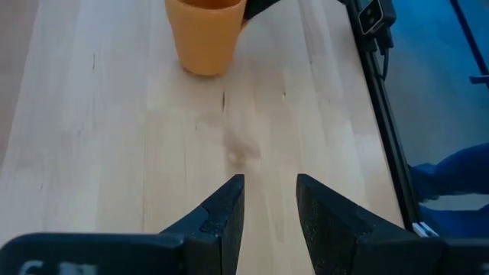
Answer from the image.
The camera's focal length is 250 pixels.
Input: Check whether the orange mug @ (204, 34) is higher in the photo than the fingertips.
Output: Yes.
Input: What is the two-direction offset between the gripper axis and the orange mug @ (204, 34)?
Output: In the plane normal to the approach direction, the tool must move to align with the orange mug @ (204, 34) by 5.6 centimetres left and 7.1 centimetres up.
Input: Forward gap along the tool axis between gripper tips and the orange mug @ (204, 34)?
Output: Measured along the approach axis, the fingertips are short of the orange mug @ (204, 34) by 19.1 centimetres.
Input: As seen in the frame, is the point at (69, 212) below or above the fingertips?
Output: The point at (69, 212) appears below the fingertips in the frame.
